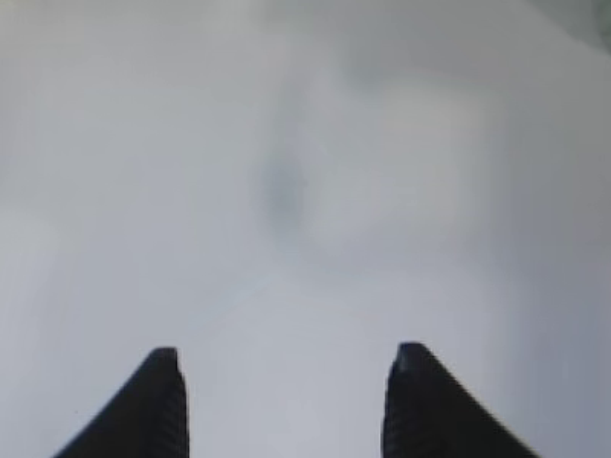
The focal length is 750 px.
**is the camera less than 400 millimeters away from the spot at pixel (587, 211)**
yep

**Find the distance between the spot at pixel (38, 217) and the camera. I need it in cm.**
roughly 36 centimeters

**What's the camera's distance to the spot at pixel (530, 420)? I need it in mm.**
roughly 335 millimeters

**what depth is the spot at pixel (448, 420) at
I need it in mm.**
roughly 93 millimeters

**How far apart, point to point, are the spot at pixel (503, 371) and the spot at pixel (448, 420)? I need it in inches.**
roughly 10 inches

